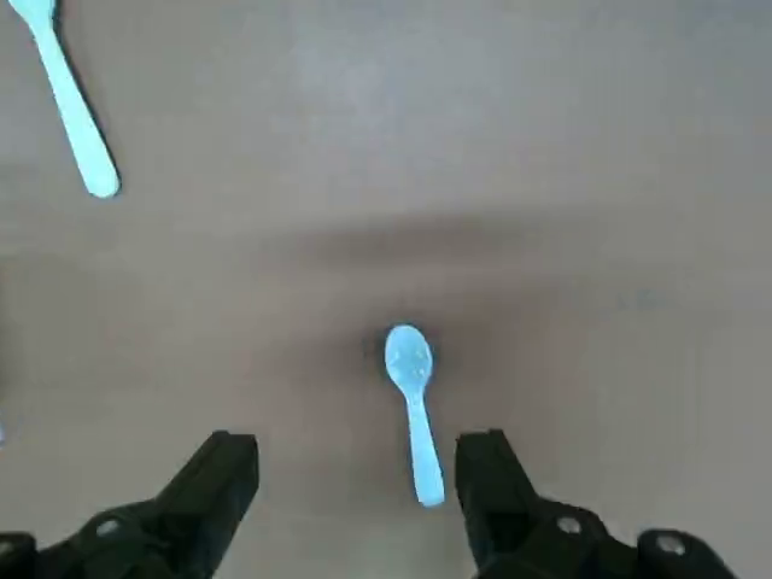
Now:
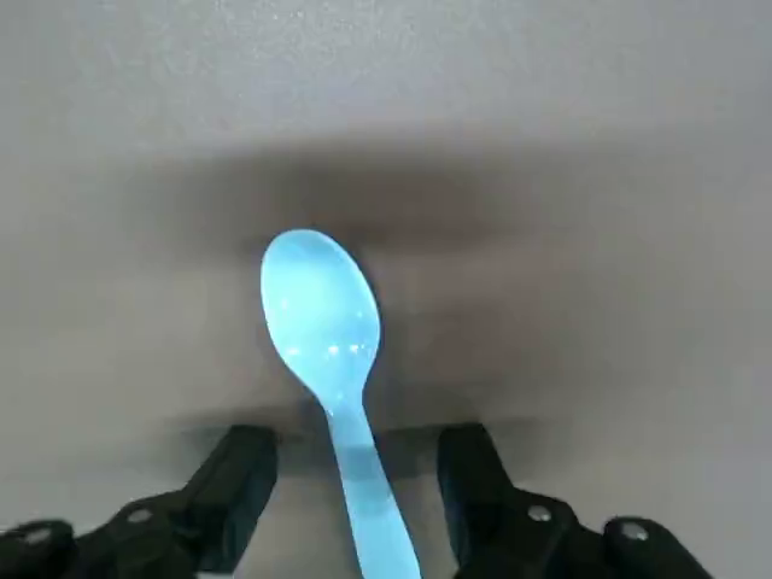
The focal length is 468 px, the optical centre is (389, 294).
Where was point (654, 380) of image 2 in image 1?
[544, 390]
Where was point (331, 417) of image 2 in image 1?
[407, 401]
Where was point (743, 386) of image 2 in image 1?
[582, 394]
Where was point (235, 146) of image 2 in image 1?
[379, 295]
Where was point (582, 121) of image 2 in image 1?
[507, 290]
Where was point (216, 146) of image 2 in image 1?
[372, 295]
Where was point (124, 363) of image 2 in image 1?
[322, 376]
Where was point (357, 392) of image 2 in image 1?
[419, 390]
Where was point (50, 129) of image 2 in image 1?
[312, 287]
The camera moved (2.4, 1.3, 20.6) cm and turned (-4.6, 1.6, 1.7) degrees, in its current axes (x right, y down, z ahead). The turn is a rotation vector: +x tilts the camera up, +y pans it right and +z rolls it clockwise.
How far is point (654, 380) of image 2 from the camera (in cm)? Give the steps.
In image 1: (544, 390)
Lens distortion: small
Without the rotation = (544, 390) rotated by (4.6, -1.6, -1.7) degrees = (530, 346)
Shift in x = 530 - 654 = -124 px
Pixels from centre = 530 - 389 = 141 px
Depth = (focal length × move right - pixels from centre × move ahead) / shift = (468 × 2.4 - 141 × 20.6) / (-124) = (1123.2 - 2904.6) / (-124) = -1781.4 / (-124) = 14.4 cm
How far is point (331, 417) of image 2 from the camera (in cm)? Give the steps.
In image 1: (407, 401)
Lens distortion: small
Without the rotation = (407, 401) rotated by (4.6, -1.6, -1.7) degrees = (396, 362)
Shift in x = 396 - 331 = 65 px
Pixels from centre = 396 - 389 = 7 px
Depth = (focal length × move right - pixels from centre × move ahead) / shift = (468 × 2.4 - 7 × 20.6) / 65 = (1123.2 - 144.2) / 65 = 979 / 65 = 15.1 cm
